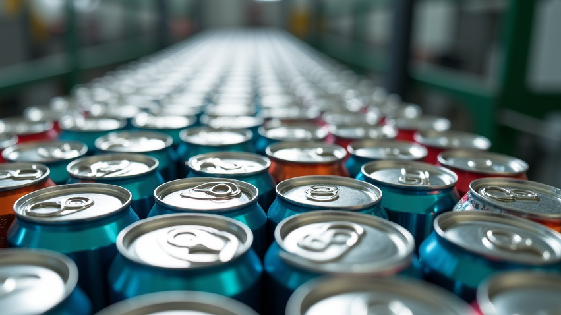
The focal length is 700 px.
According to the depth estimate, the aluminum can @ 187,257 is 25.2cm from the camera.
